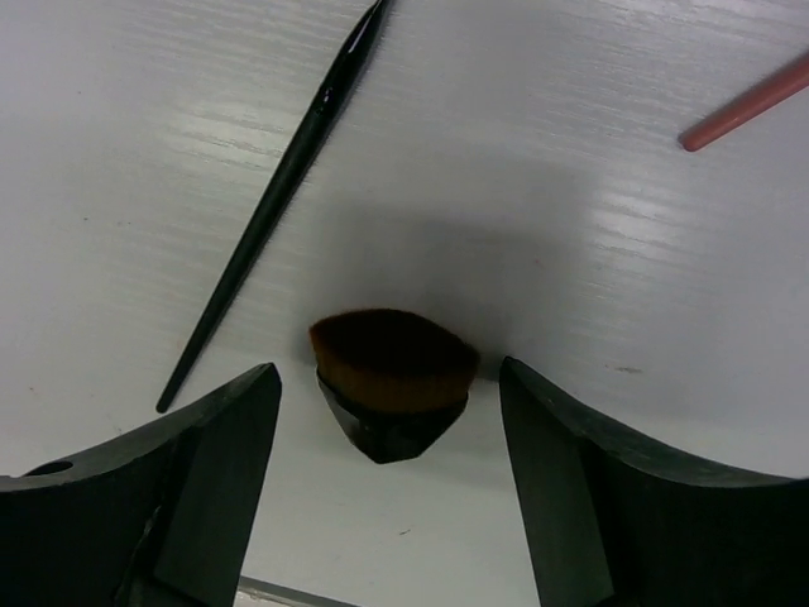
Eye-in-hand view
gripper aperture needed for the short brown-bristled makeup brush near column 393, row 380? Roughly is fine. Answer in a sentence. A gripper closing on the short brown-bristled makeup brush near column 393, row 380 needs an opening of about 46 millimeters.
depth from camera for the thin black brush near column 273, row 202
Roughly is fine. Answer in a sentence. The z-distance from the camera to the thin black brush near column 273, row 202 is 131 millimeters.
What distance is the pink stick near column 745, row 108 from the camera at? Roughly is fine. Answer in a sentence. The distance between the lens and the pink stick near column 745, row 108 is 105 millimeters.
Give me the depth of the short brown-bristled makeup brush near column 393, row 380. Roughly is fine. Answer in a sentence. The depth at the short brown-bristled makeup brush near column 393, row 380 is 137 millimeters.
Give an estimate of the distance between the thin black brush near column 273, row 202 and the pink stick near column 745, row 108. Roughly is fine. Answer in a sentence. Measured point to point, the thin black brush near column 273, row 202 and the pink stick near column 745, row 108 are 111 millimeters apart.
